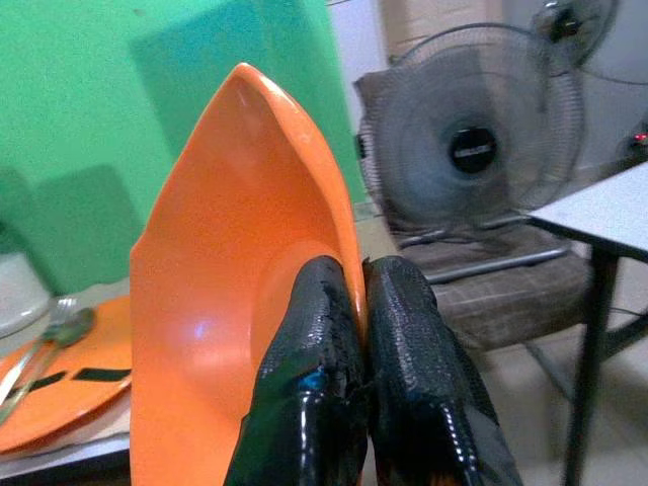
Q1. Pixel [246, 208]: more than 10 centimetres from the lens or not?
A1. yes

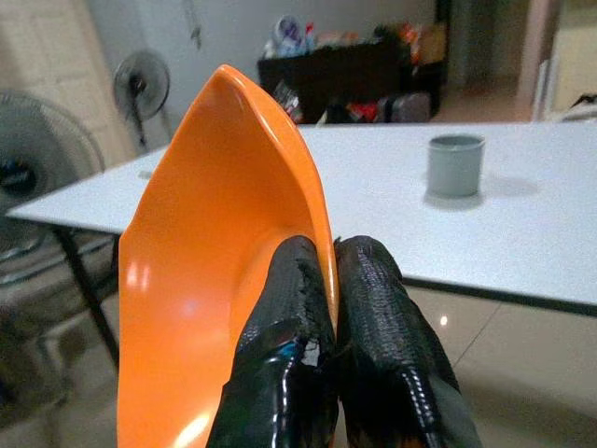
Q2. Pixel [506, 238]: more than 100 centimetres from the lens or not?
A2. no

